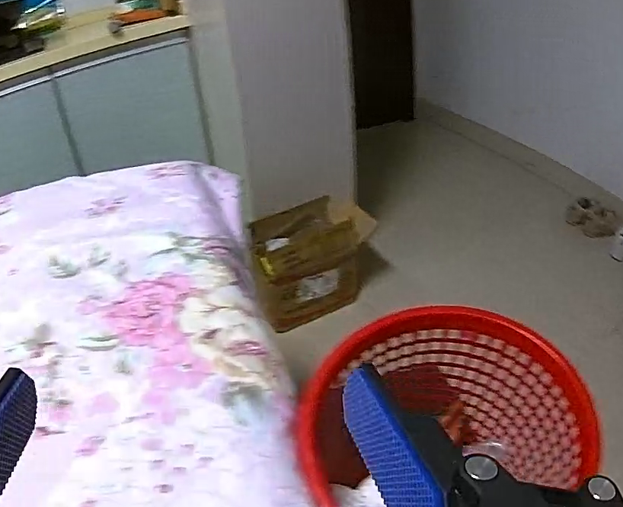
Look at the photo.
1. Tell me the distance from the viewpoint to the cardboard box. Give it in m. Round it.
~1.2 meters
